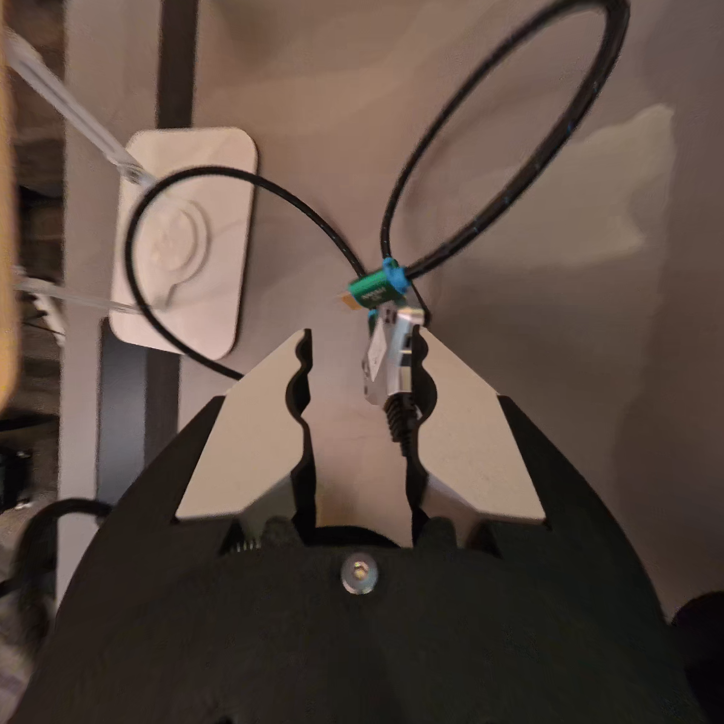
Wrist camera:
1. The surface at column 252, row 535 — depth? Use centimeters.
About 6.5 centimeters.
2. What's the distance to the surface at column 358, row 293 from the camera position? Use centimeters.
The camera is 16.1 centimeters from the surface at column 358, row 293.
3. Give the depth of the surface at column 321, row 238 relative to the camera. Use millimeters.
The depth is 279 millimeters.
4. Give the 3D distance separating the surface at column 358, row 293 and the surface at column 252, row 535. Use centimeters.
roughly 12.3 centimeters
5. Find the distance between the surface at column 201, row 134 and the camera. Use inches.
Close to 12.0 inches.
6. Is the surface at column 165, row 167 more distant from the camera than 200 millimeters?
Yes.
